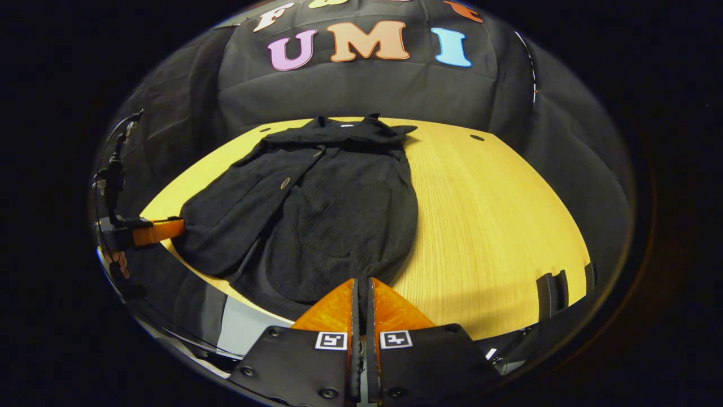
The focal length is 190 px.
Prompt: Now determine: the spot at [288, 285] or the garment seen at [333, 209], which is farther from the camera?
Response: the garment seen at [333, 209]

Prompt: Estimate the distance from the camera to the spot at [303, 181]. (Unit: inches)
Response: 10.0 inches or so.

